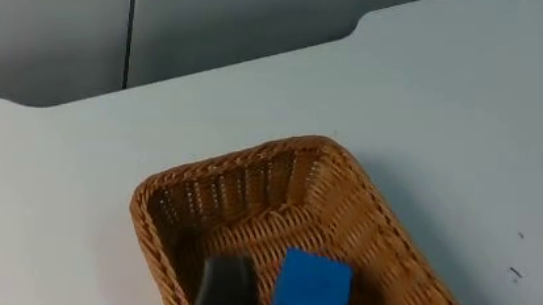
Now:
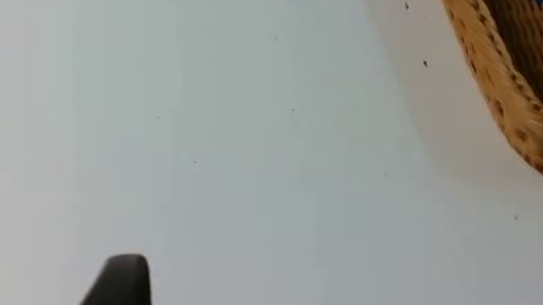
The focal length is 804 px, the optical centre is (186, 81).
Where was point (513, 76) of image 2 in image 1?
out of view
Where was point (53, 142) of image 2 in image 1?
out of view
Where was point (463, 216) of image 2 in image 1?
out of view
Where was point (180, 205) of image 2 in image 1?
out of view
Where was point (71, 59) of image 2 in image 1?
out of view
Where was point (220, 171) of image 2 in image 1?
out of view
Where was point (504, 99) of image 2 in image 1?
out of view
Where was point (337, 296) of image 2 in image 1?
out of view
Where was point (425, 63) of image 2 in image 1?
out of view
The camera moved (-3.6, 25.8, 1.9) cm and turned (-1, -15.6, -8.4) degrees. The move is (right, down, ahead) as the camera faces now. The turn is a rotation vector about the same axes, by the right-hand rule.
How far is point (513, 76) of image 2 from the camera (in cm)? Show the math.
Same point in image 1: out of view, so can't triangulate
Depth by eye ≈ 44.0 cm
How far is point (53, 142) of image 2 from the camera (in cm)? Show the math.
Same point in image 1: out of view, so can't triangulate
Depth by eye ≈ 48.4 cm
